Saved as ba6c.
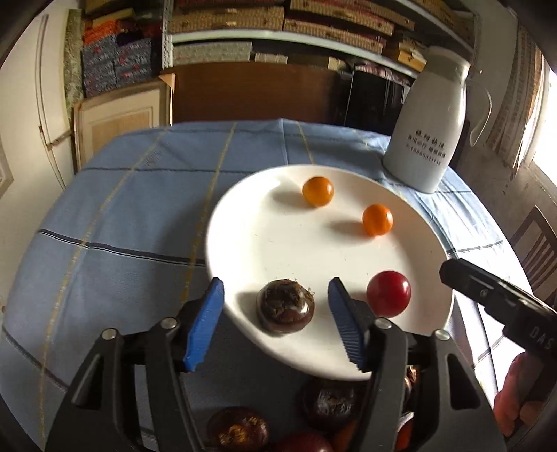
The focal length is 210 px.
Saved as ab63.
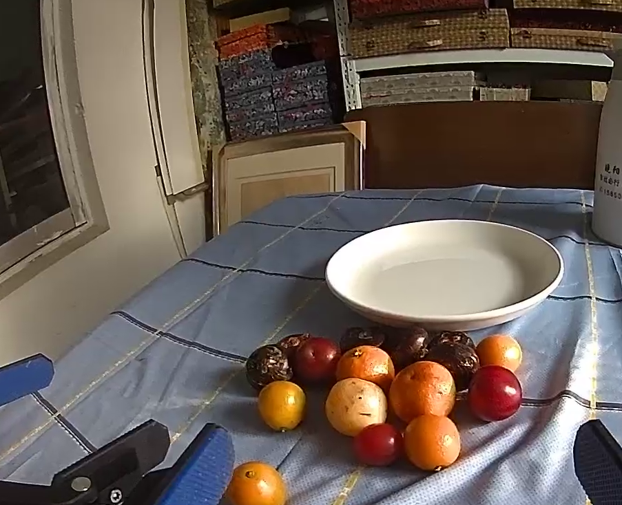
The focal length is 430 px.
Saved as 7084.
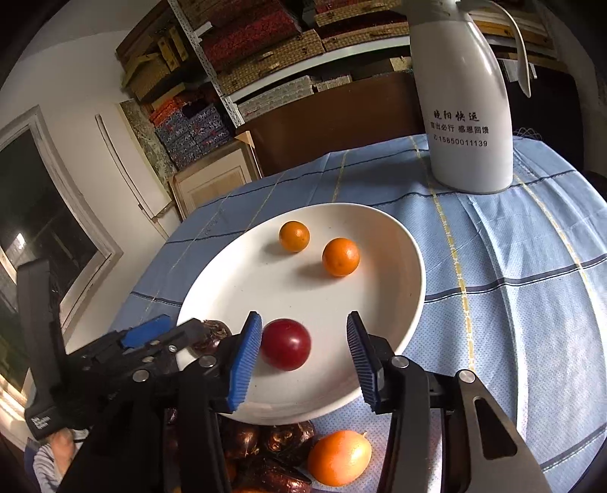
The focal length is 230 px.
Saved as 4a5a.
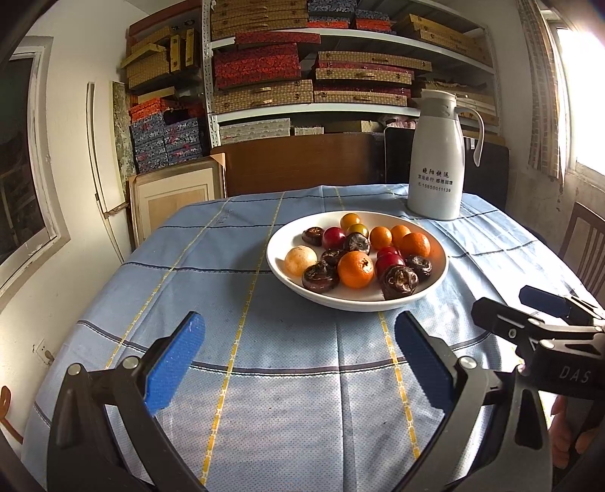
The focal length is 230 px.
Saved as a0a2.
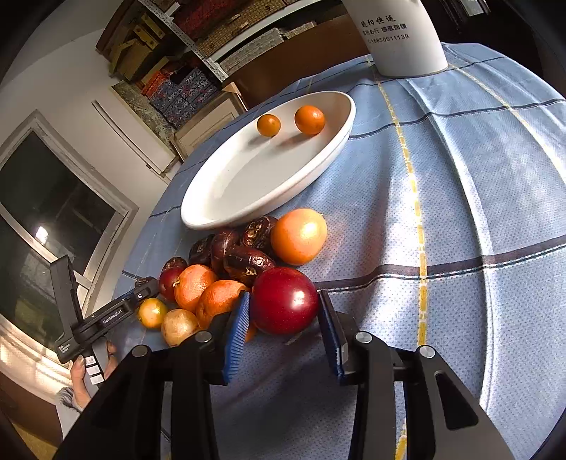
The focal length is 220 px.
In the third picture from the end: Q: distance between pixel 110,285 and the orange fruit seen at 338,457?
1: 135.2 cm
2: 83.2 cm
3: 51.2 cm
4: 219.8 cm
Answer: 1
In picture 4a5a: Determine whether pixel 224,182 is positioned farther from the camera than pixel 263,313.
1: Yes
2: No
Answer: 1
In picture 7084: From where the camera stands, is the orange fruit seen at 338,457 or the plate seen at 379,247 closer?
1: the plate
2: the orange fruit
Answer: 2
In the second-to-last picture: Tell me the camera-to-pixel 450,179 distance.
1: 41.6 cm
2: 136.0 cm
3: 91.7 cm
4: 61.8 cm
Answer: 1
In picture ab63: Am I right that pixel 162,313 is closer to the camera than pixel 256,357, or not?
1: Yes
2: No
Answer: 2
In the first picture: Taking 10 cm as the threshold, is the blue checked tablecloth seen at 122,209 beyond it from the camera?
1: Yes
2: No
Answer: 1
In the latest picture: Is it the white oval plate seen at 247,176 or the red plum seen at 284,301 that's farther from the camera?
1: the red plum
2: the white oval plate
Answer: 2
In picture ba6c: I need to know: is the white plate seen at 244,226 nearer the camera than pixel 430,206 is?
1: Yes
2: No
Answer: 1
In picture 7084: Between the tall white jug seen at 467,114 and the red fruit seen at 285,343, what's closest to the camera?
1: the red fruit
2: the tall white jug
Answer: 1
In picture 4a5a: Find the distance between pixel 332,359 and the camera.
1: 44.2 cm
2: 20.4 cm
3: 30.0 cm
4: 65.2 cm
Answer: 2
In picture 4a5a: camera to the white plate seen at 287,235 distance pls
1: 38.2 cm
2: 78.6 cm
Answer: 1
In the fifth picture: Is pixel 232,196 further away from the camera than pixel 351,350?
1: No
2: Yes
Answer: 2
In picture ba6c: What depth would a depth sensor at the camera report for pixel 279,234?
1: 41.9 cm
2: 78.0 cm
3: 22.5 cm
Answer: 3
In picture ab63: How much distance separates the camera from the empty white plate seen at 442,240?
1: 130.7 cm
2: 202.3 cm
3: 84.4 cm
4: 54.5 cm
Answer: 4
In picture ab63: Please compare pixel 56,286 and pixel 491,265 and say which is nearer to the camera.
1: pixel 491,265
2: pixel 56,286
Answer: 1
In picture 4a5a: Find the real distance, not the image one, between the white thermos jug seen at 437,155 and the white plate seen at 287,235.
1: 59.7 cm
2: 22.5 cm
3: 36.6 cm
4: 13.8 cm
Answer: 3
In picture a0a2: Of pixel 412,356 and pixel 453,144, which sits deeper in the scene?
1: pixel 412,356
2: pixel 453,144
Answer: 2
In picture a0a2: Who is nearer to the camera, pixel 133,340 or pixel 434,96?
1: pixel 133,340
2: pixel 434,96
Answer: 2
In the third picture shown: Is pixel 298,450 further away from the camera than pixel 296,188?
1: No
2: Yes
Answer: 1
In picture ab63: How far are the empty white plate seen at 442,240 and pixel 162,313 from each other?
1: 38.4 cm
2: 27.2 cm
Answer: 1
